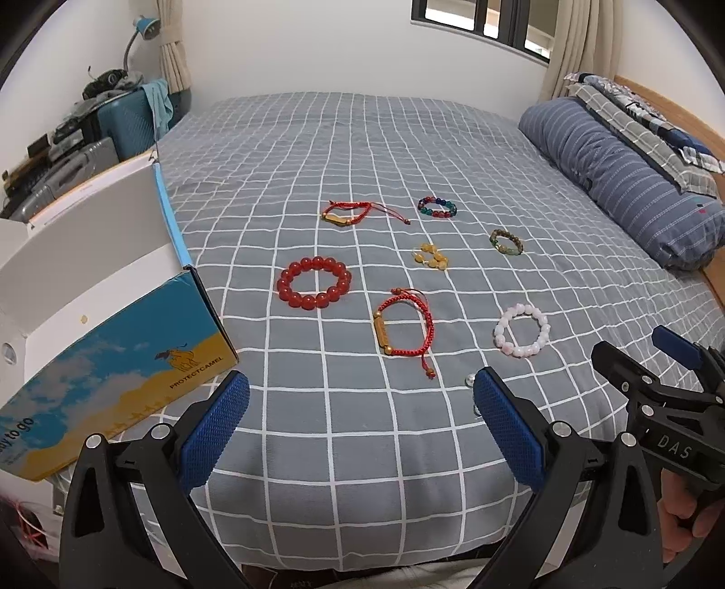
The camera sees pixel (319,228) at a depth of 35.8 centimetres.
The depth of pixel (556,109) is 68.1 centimetres.
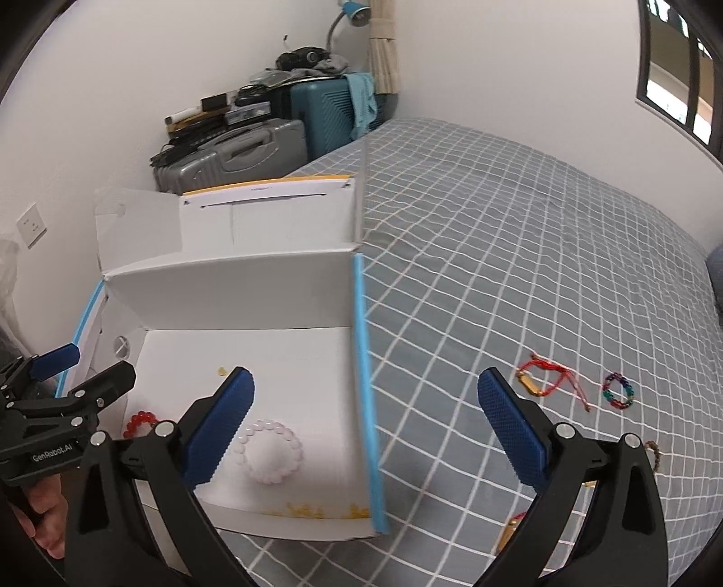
The camera sees pixel (579,207) at a depth of 63.2 centimetres.
The depth of pixel (190,249) is 45.3 centimetres.
